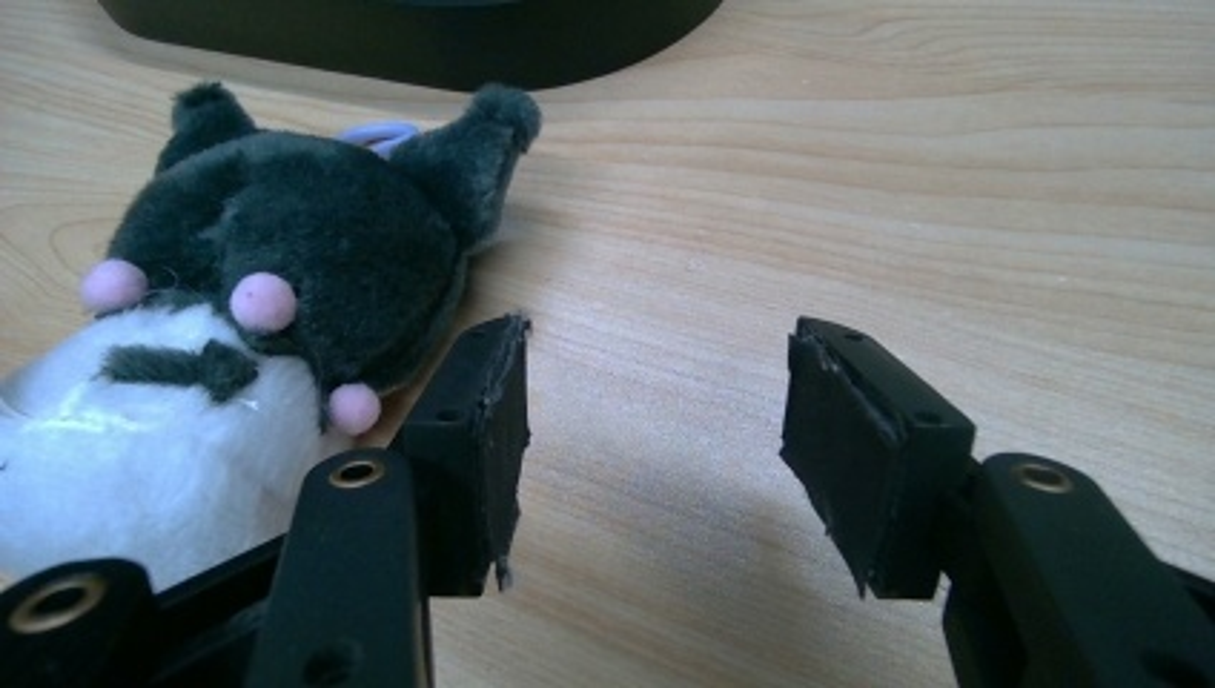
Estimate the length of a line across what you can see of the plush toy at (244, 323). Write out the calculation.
Real size ≈ 5.8 cm
Edge pixels: (113, 241), (378, 407)
Apparent size = √((378 - 113)² + (407 - 241)²) = 313 px
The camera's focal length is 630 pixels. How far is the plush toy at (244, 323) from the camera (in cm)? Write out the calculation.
Distance from the camera = focal length × real size / apparent size = 630 × 5.8 / 313 = 11.7 cm
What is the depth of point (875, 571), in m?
0.076
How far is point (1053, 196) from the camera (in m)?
0.153
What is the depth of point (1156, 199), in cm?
14.9
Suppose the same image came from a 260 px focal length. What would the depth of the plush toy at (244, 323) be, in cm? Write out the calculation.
Distance from the camera = focal length × real size / apparent size = 260 × 5.8 / 313 = 4.8 cm
